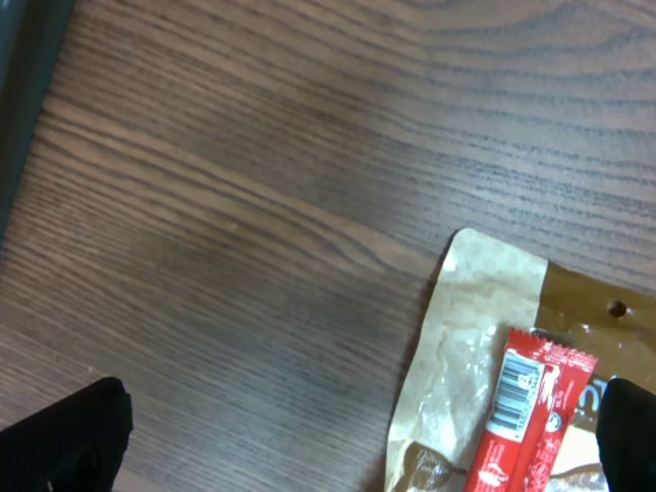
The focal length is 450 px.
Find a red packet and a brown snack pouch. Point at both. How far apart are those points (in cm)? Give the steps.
Red packet: at (545, 369), depth ≈ 17.1 cm
Brown snack pouch: at (503, 291), depth ≈ 19.2 cm
Gap in the image plane ≈ 3.0 cm
Depth gap = 19.2 - 17.1 = 2.1 cm
Distance = √(gap in the image plane² + depth gap²) = √(3.0² + 2.1²) = 3.7 cm
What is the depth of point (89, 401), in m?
0.081
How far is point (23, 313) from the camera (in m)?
0.215
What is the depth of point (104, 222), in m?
0.207
